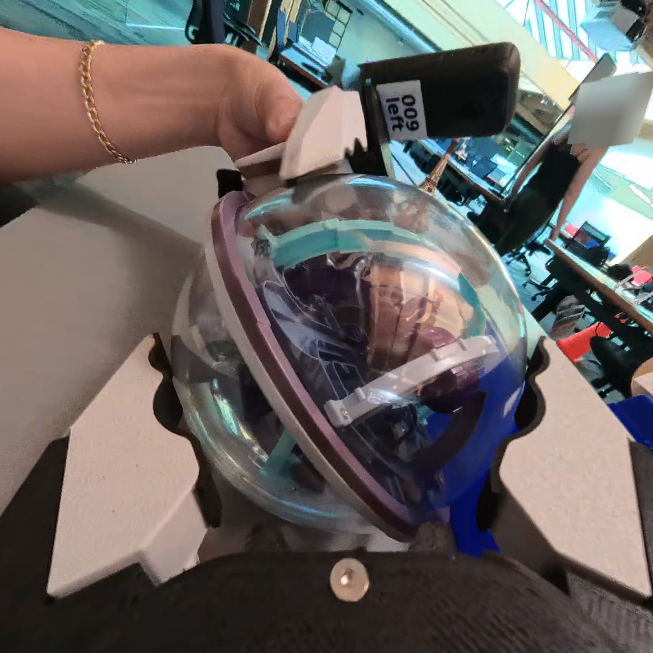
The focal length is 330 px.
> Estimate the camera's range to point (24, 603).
Relative to the camera, point (24, 603) sits at a depth of 0.051 metres.
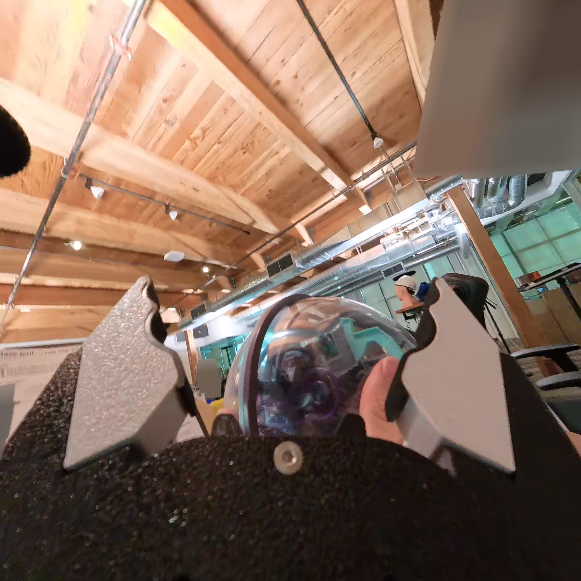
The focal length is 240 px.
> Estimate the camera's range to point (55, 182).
Relative to the camera, point (55, 182) sits at a depth of 2.596 metres.
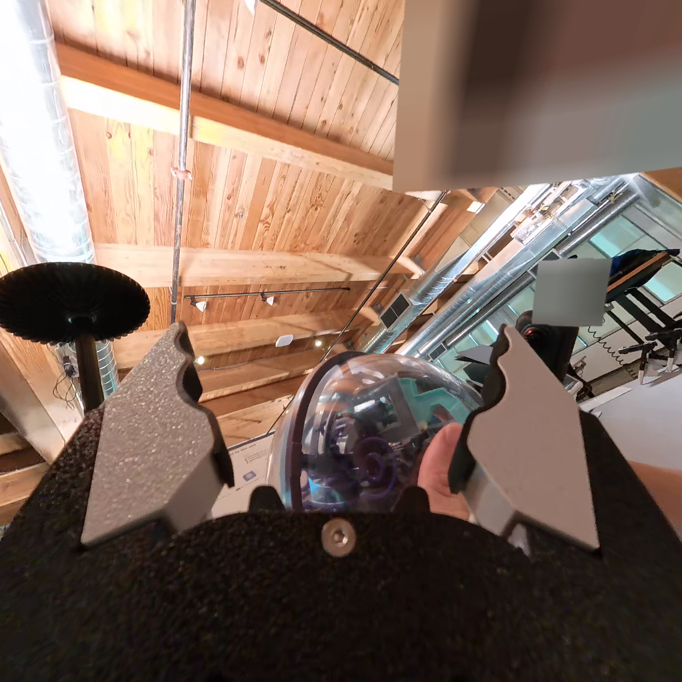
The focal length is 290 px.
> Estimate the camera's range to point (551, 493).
Relative to the camera, point (551, 493) sits at a depth of 0.060 metres.
